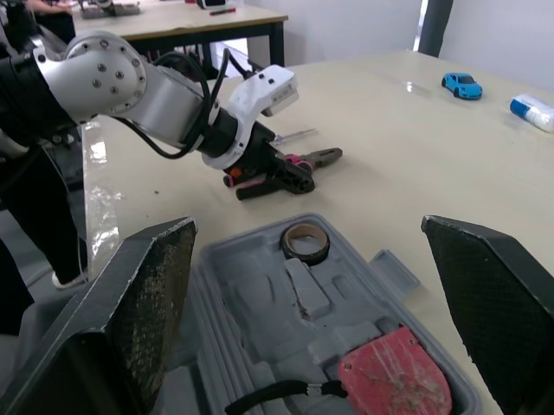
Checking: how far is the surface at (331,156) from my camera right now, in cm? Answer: The depth is 40.9cm.
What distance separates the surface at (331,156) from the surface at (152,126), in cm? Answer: Just about 21.2cm.
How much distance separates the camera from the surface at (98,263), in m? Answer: Estimated at 0.308m.
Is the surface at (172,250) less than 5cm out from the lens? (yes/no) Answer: no
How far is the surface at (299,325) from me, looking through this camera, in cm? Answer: Depth: 23.7cm.
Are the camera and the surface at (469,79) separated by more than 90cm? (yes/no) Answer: no
